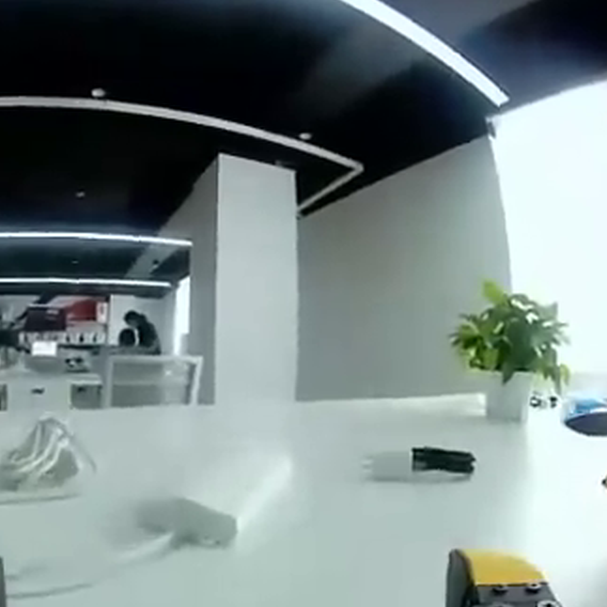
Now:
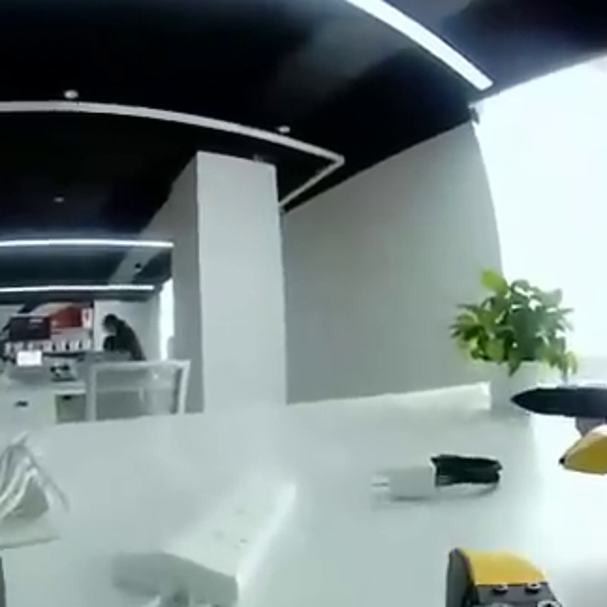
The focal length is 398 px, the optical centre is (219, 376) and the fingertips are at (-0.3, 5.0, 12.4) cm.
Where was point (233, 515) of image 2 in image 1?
[237, 476]
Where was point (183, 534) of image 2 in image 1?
[195, 485]
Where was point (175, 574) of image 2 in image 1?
[185, 516]
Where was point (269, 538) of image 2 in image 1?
[266, 497]
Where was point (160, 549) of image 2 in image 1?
[176, 494]
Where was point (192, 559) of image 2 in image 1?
[199, 502]
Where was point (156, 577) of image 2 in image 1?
[169, 519]
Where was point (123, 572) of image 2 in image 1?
[140, 515]
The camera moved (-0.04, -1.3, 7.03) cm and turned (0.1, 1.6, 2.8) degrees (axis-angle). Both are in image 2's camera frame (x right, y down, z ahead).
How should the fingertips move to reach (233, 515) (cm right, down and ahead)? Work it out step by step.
In image 1: (237, 476)
Lens distortion: too large to triangulate
Depth by eye: about 29.8 cm
Right of the camera: about 1.1 cm
Down from the camera: about 10.9 cm
From the fingertips = (right, down, depth) - fingertips = (1.1, 10.9, 29.8) - (-0.3, 5.0, 12.4) = (1.4, 5.9, 17.4) cm
Is that point where the fingertips would close? no
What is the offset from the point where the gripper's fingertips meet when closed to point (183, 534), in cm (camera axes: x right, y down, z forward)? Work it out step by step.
In image 1: (195, 485)
Lens distortion: too large to triangulate
Depth by eye: about 25.7 cm
Right of the camera: about -2.5 cm
Down from the camera: about 10.8 cm
From the fingertips = (right, down, depth) - fingertips = (-2.5, 10.8, 25.7) - (-0.3, 5.0, 12.4) = (-2.2, 5.8, 13.3) cm
Is that point where the fingertips would close? no
